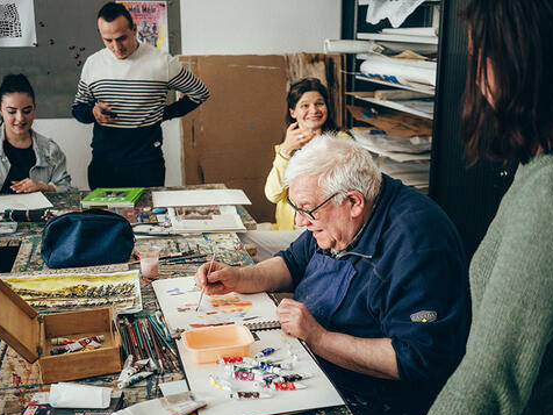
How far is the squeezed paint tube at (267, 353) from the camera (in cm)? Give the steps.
Opposite edges: (255, 356), (276, 349)
Actual span ≈ 5.5 cm
Span in the image = √((276 − 255)² + (356 − 349)²) = 22 px
Focal length ≈ 640 px
Depth = focal length × actual span ÷ span in the image = 640 × 5.5 ÷ 22 = 160.0 cm
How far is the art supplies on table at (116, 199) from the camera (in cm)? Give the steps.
Opposite edges: (83, 198), (141, 197)
Actual span ≈ 27.0 cm
Span in the image = √((141 − 83)² + (198 − 197)²) = 58 px
Depth = focal length × actual span ÷ span in the image = 640 × 27.0 ÷ 58 = 297.9 cm
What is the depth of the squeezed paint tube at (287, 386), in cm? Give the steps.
Opposite edges: (267, 386), (306, 386)
Actual span ≈ 8.6 cm
Span in the image = 306 − 267 = 39 px
Depth = focal length × actual span ÷ span in the image = 640 × 8.6 ÷ 39 = 141.1 cm
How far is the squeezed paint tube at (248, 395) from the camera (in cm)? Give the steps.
Opposite edges: (229, 395), (272, 395)
Actual span ≈ 8.9 cm
Span in the image = 272 − 229 = 43 px
Depth = focal length × actual span ÷ span in the image = 640 × 8.9 ÷ 43 = 132.5 cm
